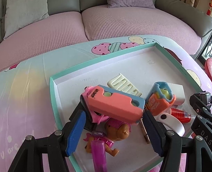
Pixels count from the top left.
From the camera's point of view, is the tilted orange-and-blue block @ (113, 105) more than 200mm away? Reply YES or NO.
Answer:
NO
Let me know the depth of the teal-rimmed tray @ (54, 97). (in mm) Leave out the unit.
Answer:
186
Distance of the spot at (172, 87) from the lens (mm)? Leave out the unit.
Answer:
181
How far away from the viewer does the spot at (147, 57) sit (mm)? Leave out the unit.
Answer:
264
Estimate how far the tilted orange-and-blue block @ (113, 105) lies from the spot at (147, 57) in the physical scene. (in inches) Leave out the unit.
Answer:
8.3
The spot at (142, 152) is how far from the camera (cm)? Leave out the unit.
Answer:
14.6
